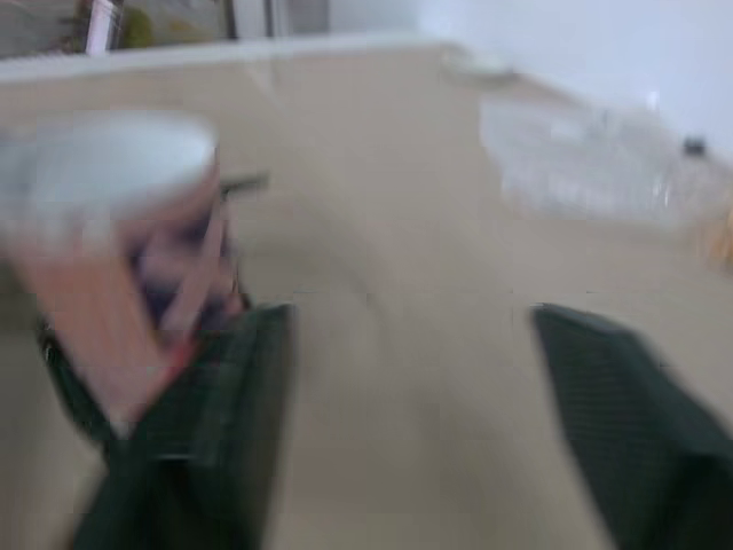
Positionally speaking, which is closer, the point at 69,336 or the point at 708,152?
the point at 69,336

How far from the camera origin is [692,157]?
500 millimetres

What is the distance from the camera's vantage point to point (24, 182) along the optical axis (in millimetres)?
133

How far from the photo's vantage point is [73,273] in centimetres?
12.9

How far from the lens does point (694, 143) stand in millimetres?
521

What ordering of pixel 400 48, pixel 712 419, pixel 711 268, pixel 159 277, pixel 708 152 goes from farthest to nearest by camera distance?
pixel 400 48 > pixel 708 152 > pixel 711 268 > pixel 159 277 > pixel 712 419

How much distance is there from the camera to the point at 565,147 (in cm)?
49.8

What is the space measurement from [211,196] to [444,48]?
810 millimetres

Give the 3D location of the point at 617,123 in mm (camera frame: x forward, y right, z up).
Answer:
(555, 310, 189)

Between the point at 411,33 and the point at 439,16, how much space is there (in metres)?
0.061

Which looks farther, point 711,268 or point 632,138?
point 632,138

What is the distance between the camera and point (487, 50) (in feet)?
2.600

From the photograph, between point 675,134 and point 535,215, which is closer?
point 535,215

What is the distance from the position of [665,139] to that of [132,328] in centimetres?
60.4

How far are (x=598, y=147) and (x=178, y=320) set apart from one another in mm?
502

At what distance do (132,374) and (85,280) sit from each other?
4.4 cm

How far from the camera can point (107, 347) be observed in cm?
14.9

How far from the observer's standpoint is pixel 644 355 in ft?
0.233

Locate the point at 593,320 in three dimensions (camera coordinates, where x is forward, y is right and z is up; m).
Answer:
(0.083, 0.042, -0.008)

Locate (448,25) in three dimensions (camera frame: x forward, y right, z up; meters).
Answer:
(0.856, 0.153, 0.478)

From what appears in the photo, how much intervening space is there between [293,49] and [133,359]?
81.3cm

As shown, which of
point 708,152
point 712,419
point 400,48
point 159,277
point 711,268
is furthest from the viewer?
point 400,48

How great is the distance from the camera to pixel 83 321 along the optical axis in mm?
141
